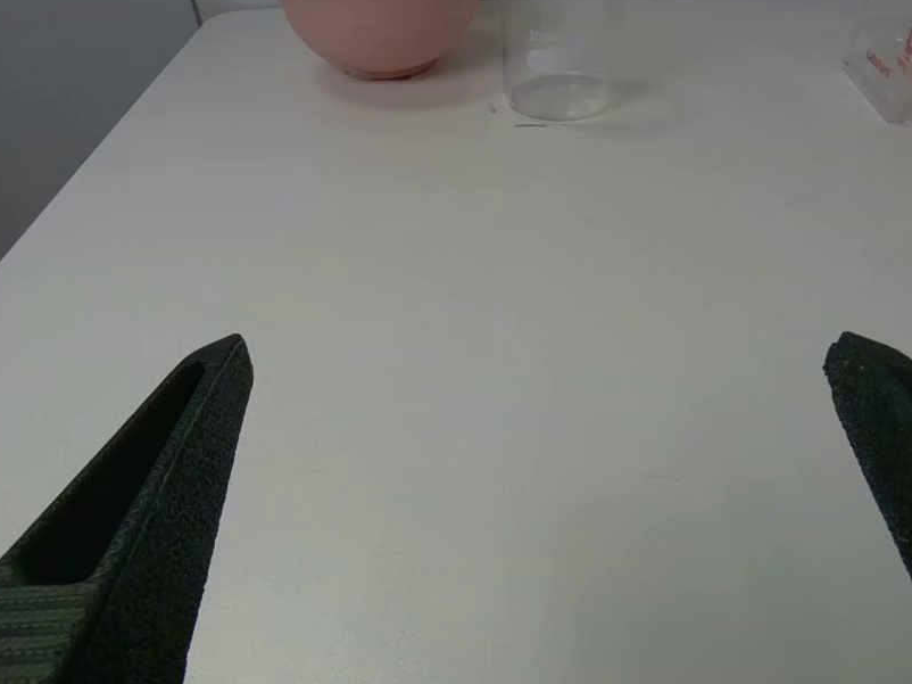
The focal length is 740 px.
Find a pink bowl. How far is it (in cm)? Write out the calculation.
Position in the image: (380, 22)
Edge pixels: (292, 27), (466, 27)
Apparent span = 466 − 292 = 174 px
Real span ≈ 11.5 cm
Distance from the camera = focal length × real span / apparent span = 740 × 11.5 / 174 = 48.9 cm
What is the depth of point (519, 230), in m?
0.37
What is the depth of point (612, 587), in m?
0.23
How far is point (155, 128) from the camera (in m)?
0.48
